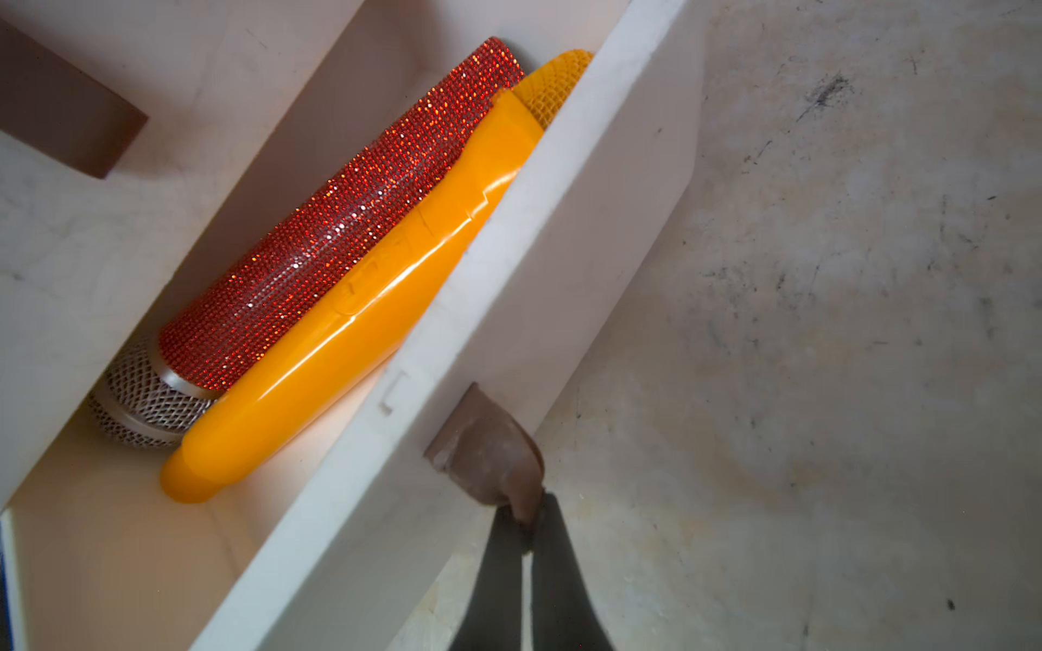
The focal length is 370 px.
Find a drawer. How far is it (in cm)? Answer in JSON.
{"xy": [309, 557], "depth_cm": 7.1}
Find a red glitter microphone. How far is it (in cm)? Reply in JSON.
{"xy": [168, 376], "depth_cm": 15.8}
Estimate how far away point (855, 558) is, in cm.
15.3
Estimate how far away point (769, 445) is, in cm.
17.5
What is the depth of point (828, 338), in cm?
18.0
